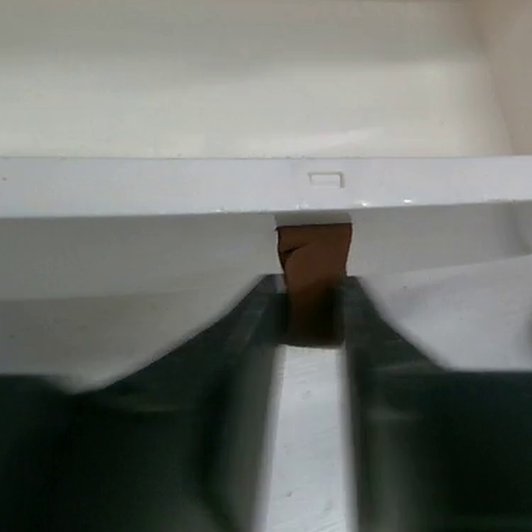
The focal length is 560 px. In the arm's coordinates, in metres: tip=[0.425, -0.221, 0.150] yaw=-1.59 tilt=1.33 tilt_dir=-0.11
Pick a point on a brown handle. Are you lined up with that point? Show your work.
Brown handle: pixel (312, 284)
Where the gripper would land if lowered straight down: (309, 287)
Gap right in the image ≈ -0.002 m
Gap up in the image ≈ -0.003 m
Image right, in the arm's axes = (cos(yaw), sin(yaw)) = (cos(-1.59), sin(-1.59)) = (-0.019, -1.000)
Image up, in the arm's axes = (-sin(yaw), cos(yaw)) = (1.000, -0.019)
Move = gap right × image right + gap up × image up = -0.002 × (-0.019, -1.000) + (-0.003) × (1.000, -0.019) = (-0.003, 0.002) m
Target = tip + move = (0.425, -0.221) + (-0.003, 0.002) = (0.422, -0.219) m
Length of the move = √((-0.003)² + 0.002²) = 0.004 m
Lined up (within 0.02 m)? 0.004 < 0.02, so yes
